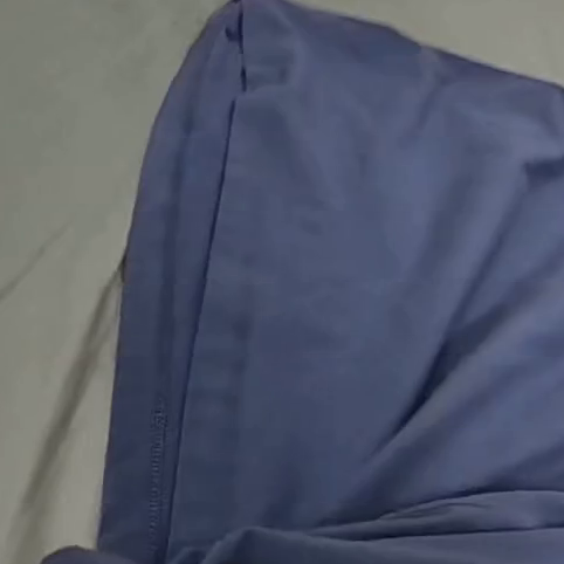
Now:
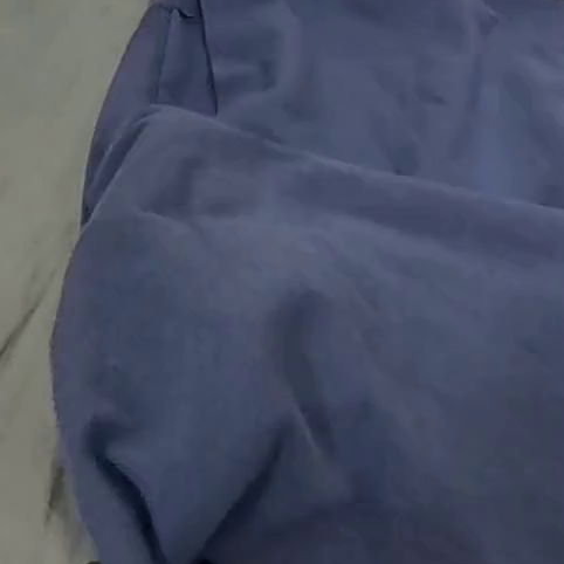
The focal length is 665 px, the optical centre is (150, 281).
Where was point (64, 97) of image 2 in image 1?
[141, 66]
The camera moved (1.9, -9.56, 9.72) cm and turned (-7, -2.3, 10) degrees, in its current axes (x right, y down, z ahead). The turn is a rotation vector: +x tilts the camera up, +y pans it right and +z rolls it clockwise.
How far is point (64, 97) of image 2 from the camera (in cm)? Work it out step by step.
Match in image 1: (141, 66)
Lens distortion: too large to triangulate
Depth ≈ 26.7 cm
